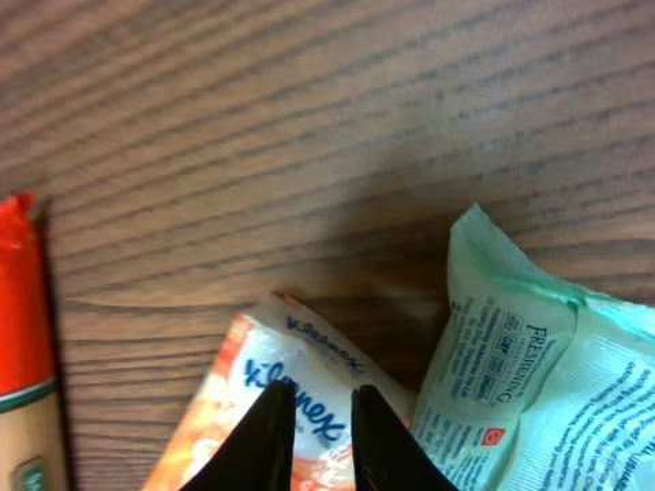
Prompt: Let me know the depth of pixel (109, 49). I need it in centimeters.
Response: 14.3 cm

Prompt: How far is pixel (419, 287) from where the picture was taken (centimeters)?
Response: 12.8 cm

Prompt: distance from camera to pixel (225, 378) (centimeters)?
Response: 11.4 cm

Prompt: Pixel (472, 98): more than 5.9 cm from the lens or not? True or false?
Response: True

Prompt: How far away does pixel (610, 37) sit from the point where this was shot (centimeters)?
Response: 11.2 cm

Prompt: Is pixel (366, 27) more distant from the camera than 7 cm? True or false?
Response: True

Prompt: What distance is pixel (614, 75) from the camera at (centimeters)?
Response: 11.2 cm

